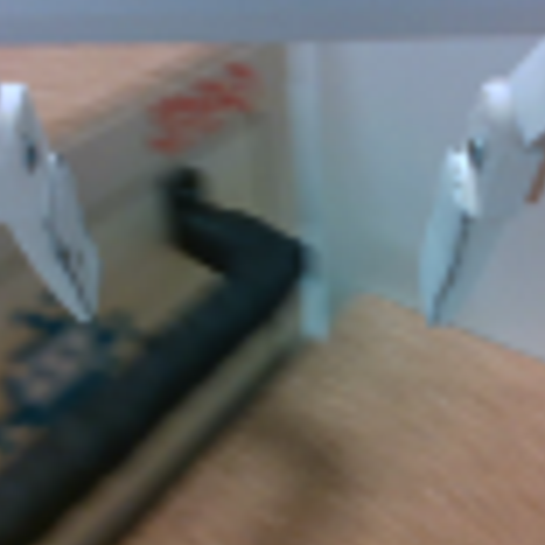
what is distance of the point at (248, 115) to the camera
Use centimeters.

About 34.2 cm

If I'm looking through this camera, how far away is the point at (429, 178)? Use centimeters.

About 37.8 cm

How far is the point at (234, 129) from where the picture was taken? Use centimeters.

About 33.7 cm

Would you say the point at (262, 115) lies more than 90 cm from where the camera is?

No

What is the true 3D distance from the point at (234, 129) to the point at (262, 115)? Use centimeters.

About 2.0 cm

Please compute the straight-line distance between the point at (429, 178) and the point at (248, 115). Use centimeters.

About 10.2 cm

